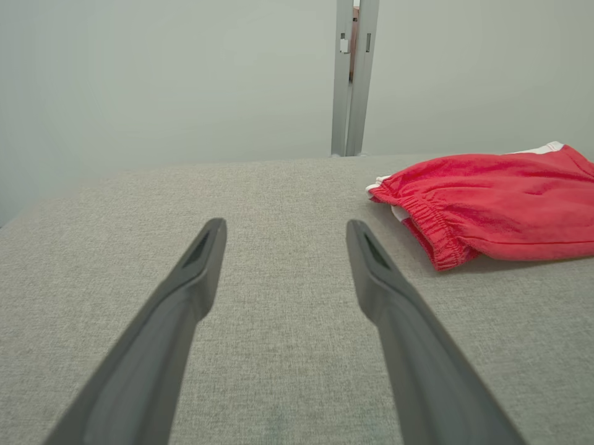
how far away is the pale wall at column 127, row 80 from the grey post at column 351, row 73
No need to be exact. 492 millimeters
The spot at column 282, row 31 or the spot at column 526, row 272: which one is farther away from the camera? The spot at column 282, row 31
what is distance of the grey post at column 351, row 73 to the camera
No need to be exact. 654 millimeters
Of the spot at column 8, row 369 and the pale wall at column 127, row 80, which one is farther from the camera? The pale wall at column 127, row 80
